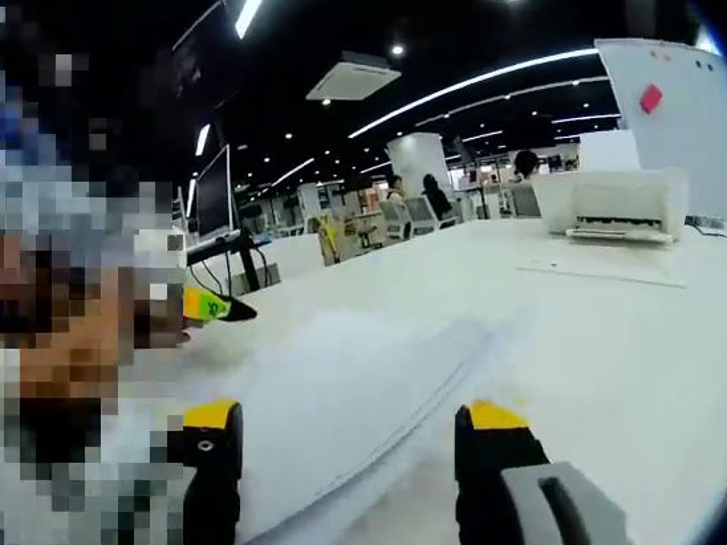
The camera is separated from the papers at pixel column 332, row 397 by 7.8 in.
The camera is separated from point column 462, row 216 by 127.0 in.
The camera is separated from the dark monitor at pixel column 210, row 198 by 29.8 in.
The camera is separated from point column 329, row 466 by 5.1 in.
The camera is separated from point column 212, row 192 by 29.1 in.
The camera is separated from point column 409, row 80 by 137.3 in.
